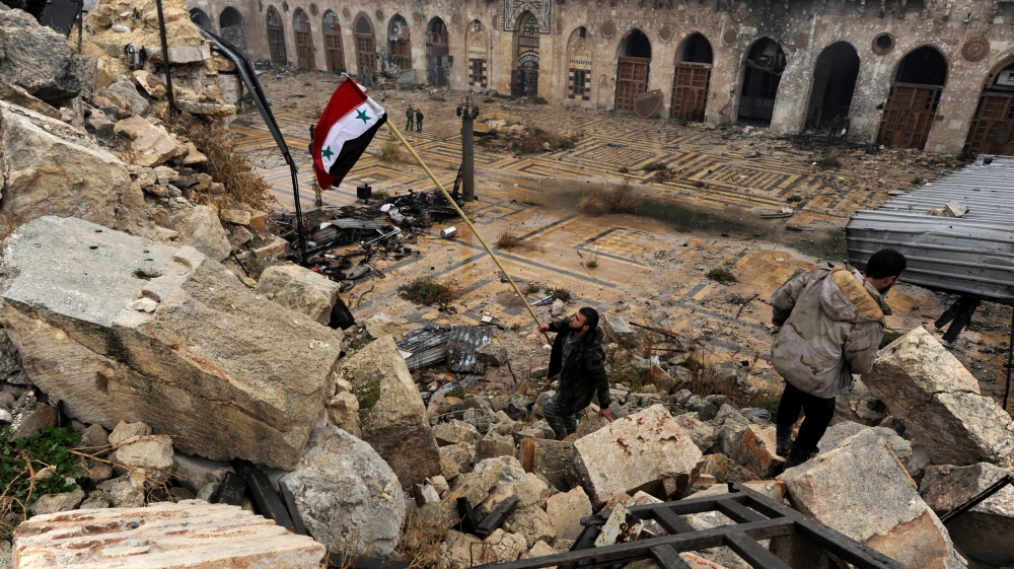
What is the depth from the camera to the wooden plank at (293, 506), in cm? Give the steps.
Edges: (280, 481), (302, 534)
Physical size across the line of sight ≈ 26.2 cm
Size in the image = sqrt((302 - 280)^2 + (534 - 481)^2) = 57 px
Focal length ≈ 610 px
Distance = focal length * physical size / size in the image = 610 * 26.2 / 57 = 280.4 cm
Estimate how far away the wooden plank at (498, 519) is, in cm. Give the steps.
Edges: (476, 535), (517, 497)
Physical size across the line of sight ≈ 30.6 cm
Size in the image = sqrt((517 - 476)^2 + (535 - 497)^2) = 56 px
Distance = focal length * physical size / size in the image = 610 * 30.6 / 56 = 333.3 cm
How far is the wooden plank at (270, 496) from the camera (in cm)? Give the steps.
Edges: (255, 468), (287, 529)
Physical size across the line of sight ≈ 30.6 cm
Size in the image = sqrt((287 - 255)^2 + (529 - 468)^2) = 69 px
Distance = focal length * physical size / size in the image = 610 * 30.6 / 69 = 270.5 cm
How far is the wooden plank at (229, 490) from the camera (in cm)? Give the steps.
Edges: (235, 473), (228, 504)
Physical size across the line of sight ≈ 14.1 cm
Size in the image = sqrt((235 - 228)^2 + (504 - 473)^2) = 32 px
Distance = focal length * physical size / size in the image = 610 * 14.1 / 32 = 268.8 cm
